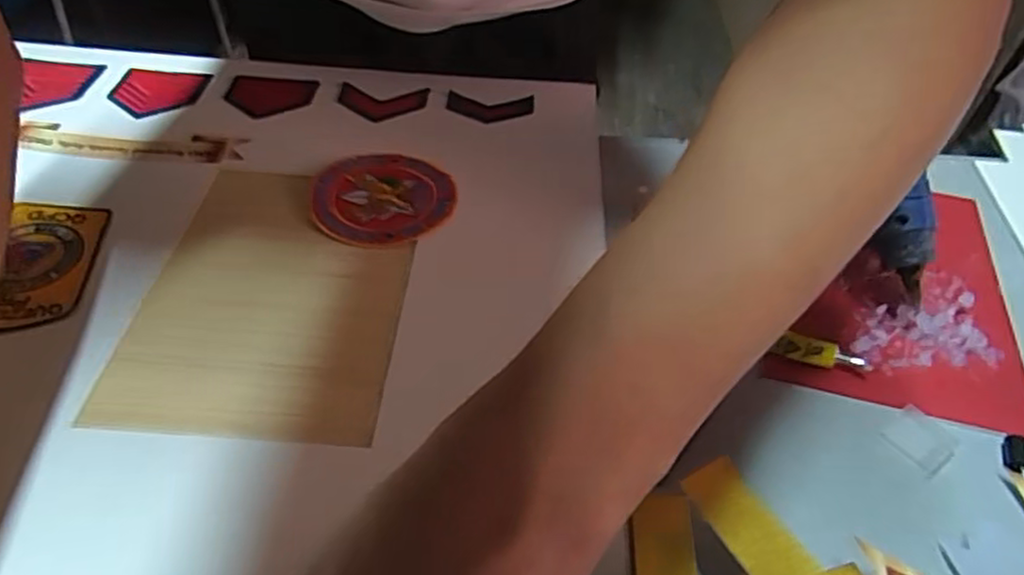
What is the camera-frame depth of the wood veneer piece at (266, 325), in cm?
38.4
